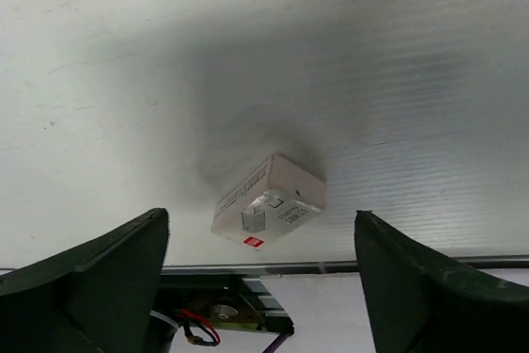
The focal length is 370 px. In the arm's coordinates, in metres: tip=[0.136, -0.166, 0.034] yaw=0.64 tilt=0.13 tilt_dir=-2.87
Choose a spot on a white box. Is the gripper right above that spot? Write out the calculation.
White box: at (281, 196)
Going straight down, the gripper lands at: (263, 194)
Error right in the picture ≈ 0.007 m
Error up in the picture ≈ 0.000 m
Picture right, in the arm's axes = (cos(yaw), sin(yaw)) = (cos(0.64), sin(0.64)) = (0.802, 0.597)
Picture up, in the arm's axes = (-sin(yaw), cos(yaw)) = (-0.597, 0.802)
Move = error right × picture right + error up × picture up = 0.007 × (0.802, 0.597) + 0.000 × (-0.597, 0.802) = (0.006, 0.004) m
Goal = tip + move = (0.136, -0.166) + (0.006, 0.004) = (0.142, -0.162) m
Distance to move = √(0.006² + 0.004²) = 0.007 m
Lined up (within 0.02 m)? 0.007 < 0.02, so yes
